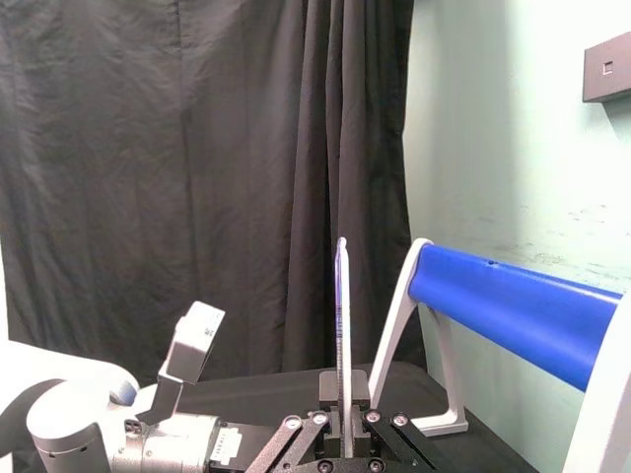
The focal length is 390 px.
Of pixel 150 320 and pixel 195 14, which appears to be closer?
pixel 195 14

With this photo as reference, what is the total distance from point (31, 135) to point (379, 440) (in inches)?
61.57

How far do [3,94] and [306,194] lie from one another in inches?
43.61

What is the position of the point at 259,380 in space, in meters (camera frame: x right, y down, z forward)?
(-0.109, 0.254, 0.711)

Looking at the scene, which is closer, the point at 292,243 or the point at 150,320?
the point at 292,243

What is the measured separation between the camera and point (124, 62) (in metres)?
1.200

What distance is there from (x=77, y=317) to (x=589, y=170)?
150.4 cm

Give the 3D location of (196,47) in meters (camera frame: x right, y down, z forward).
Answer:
(-0.369, -0.586, 1.158)

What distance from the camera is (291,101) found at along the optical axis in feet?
3.607

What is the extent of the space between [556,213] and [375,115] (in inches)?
18.39

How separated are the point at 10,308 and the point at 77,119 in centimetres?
69.5

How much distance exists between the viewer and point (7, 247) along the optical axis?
1325 mm

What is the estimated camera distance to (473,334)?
1.041m

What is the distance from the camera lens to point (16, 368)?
35.2cm

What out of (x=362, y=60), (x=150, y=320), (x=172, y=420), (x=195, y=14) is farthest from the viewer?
(x=150, y=320)

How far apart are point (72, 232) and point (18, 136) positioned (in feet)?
1.202

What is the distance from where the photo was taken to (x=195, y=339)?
253 millimetres

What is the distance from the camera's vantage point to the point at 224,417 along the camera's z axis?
0.598 metres

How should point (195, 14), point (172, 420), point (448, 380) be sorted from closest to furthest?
1. point (172, 420)
2. point (448, 380)
3. point (195, 14)

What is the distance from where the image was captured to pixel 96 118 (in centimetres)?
123.6

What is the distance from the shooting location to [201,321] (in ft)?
0.869

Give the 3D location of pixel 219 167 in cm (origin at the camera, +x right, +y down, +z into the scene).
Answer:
(-30.6, -23.2, 118.6)

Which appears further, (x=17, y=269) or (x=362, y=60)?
(x=17, y=269)
